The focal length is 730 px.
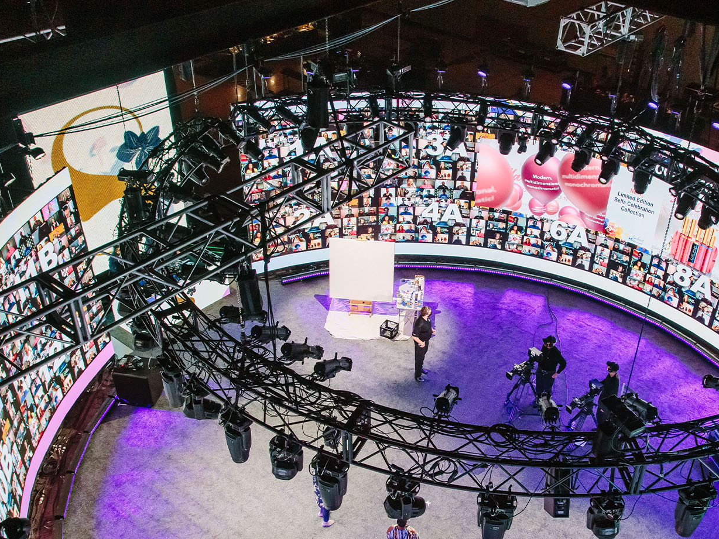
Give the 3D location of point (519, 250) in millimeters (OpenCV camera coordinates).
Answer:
(3386, -396, 15242)

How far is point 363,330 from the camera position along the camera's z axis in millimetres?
13865

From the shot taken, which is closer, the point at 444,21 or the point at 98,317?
the point at 98,317

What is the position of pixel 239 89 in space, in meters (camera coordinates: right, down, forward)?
(-2.14, -3.24, 13.34)

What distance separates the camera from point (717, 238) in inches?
471

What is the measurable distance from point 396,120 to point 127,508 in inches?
274

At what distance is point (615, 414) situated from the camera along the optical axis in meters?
7.70

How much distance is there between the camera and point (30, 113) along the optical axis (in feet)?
33.1

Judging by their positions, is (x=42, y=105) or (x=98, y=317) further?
(x=98, y=317)

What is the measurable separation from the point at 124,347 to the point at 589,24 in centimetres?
993

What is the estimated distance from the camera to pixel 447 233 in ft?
50.9

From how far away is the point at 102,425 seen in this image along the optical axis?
11860 millimetres

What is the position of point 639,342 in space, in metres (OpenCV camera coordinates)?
(4.72, 1.23, 12.04)

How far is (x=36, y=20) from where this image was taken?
9413 mm

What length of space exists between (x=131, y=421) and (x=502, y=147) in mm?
7815

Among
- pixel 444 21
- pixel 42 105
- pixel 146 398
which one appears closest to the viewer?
pixel 42 105

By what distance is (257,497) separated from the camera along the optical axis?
1052 cm

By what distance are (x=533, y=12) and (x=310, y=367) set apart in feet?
28.0

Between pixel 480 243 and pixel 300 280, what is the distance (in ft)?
12.8

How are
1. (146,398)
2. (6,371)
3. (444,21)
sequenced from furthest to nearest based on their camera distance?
(444,21) → (146,398) → (6,371)

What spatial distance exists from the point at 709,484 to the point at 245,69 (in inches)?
368

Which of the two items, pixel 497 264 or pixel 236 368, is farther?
pixel 497 264

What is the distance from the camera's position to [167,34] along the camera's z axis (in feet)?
26.8
